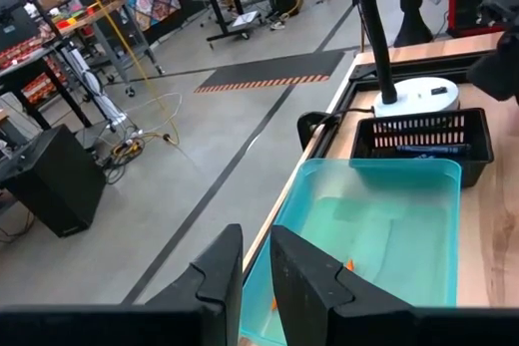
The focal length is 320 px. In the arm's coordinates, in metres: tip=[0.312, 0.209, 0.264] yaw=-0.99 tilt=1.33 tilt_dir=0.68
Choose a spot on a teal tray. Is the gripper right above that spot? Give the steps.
Teal tray: at (371, 208)
Where the gripper would land: below the image
Error right in the image ≈ 0.092 m
Error up in the image ≈ 0.255 m
Image right, in the arm's axes = (cos(yaw), sin(yaw)) = (cos(-0.99), sin(-0.99)) = (0.549, -0.836)
Image up, in the arm's axes = (-sin(yaw), cos(yaw)) = (0.836, 0.549)
Move = error right × image right + error up × image up = 0.092 × (0.549, -0.836) + 0.255 × (0.836, 0.549) = (0.264, 0.063) m
Target = tip + move = (0.312, 0.209) + (0.264, 0.063) = (0.576, 0.272) m
Length of the move = √(0.264² + 0.063²) = 0.271 m
Lined up (within 0.02 m)? 0.271 ≥ 0.02, so no
